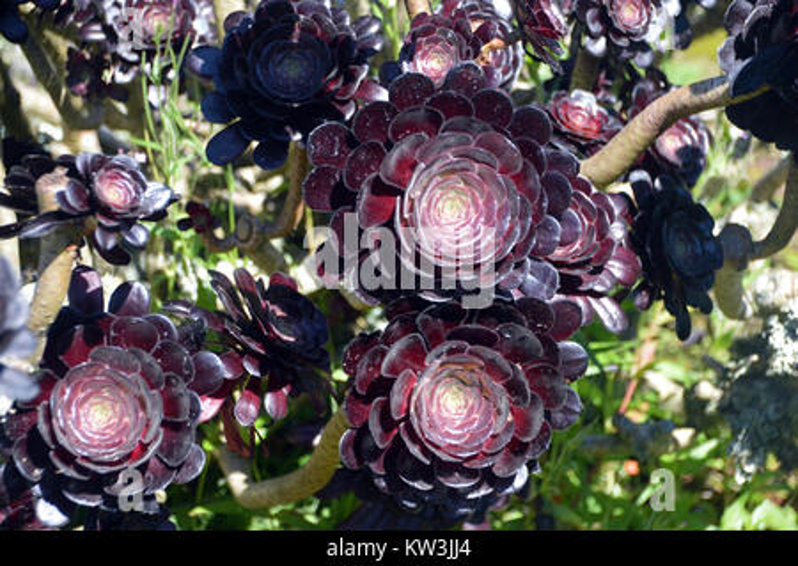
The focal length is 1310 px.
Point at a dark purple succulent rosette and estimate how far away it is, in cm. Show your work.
Position in the image: (460, 196)
Edges: (311, 160), (619, 238)
Apparent size = sqrt((619 - 311)**2 + (238 - 160)**2) = 318 px
Real size ~ 20.4 cm
Distance from the camera = focal length * real size / apparent size = 1310 * 20.4 / 318 = 84.0 cm
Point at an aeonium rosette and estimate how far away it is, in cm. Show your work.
Position in the image: (458, 401)
Edges: (344, 463), (573, 329)
Apparent size = sqrt((573 - 344)**2 + (463 - 329)**2) = 265 px
Real size ~ 17.5 cm
Distance from the camera = focal length * real size / apparent size = 1310 * 17.5 / 265 = 86.5 cm
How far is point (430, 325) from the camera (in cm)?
85.7
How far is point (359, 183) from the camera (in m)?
0.844
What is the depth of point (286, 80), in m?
0.930
